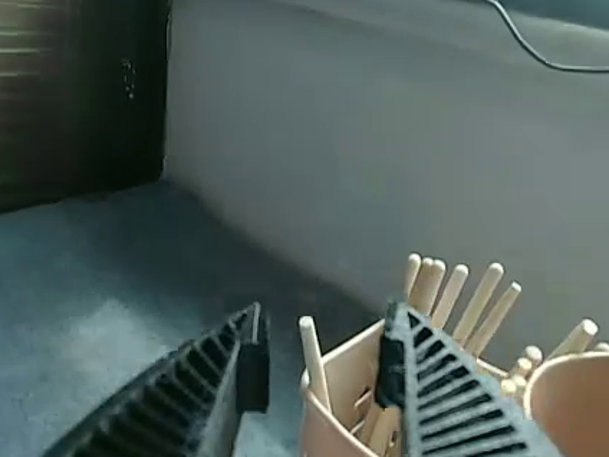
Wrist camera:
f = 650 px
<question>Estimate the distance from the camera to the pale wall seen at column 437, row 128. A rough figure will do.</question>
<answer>478 mm</answer>
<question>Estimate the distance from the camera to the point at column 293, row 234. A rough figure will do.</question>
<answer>623 mm</answer>
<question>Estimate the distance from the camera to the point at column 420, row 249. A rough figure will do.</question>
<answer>519 mm</answer>
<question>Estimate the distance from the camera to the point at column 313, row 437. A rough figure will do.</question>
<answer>224 mm</answer>
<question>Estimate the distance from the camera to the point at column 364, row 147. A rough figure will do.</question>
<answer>533 mm</answer>
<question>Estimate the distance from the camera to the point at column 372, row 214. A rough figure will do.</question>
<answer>545 mm</answer>
